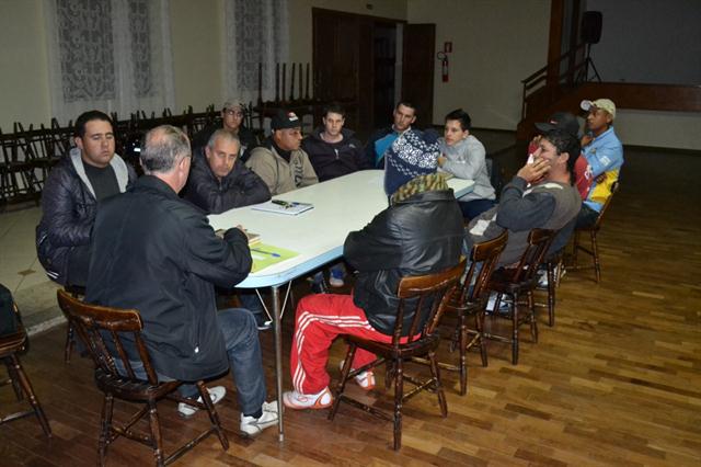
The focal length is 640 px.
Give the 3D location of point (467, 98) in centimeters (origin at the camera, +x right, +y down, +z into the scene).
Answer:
(253, -293, 1384)

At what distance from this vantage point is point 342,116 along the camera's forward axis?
15.8 ft

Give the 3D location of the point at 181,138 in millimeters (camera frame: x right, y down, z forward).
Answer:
(-602, -337, 2271)

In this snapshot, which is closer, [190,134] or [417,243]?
[417,243]

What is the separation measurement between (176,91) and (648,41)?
10.6 metres

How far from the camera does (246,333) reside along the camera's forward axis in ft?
8.47

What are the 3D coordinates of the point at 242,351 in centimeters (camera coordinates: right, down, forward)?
(-44, 48, 259)

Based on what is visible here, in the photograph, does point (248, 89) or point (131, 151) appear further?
point (248, 89)

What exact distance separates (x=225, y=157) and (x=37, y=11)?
4.48 m

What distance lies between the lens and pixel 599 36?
1248 centimetres

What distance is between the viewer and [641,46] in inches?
547

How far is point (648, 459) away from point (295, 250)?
1657mm

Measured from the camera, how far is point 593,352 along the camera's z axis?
138 inches

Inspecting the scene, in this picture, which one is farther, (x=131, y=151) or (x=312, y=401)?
(x=131, y=151)

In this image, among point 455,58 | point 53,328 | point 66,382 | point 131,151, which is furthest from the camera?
point 455,58

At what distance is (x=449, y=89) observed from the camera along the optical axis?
14.0m

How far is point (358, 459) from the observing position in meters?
2.55

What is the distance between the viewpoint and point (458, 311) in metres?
3.02

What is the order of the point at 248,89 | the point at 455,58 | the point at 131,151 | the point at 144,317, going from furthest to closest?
1. the point at 455,58
2. the point at 248,89
3. the point at 131,151
4. the point at 144,317

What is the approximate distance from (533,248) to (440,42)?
11.1m

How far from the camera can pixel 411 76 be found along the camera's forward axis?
46.4ft

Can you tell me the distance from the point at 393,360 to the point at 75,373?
5.56 ft

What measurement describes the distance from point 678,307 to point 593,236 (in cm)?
79
